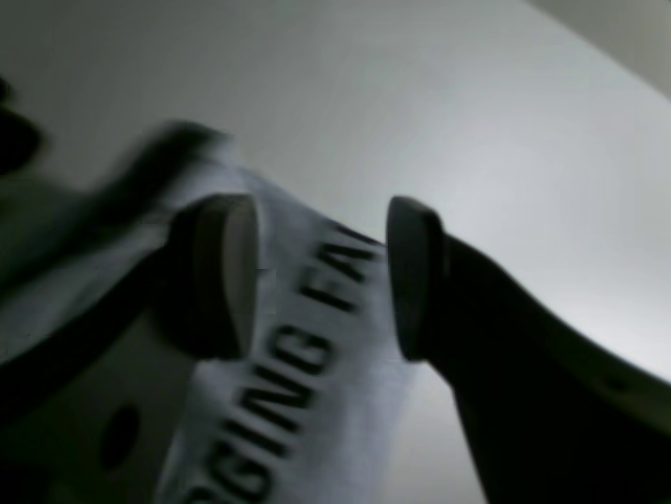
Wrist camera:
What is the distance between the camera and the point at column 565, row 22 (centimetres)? roughly 36.6 centimetres
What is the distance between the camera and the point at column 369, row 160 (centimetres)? roughly 28.1 centimetres
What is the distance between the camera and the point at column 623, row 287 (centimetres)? roughly 31.0 centimetres
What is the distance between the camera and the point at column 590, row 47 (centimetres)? roughly 36.8 centimetres
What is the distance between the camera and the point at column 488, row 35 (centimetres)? roughly 33.8 centimetres
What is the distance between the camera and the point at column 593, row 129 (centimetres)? roughly 34.4 centimetres
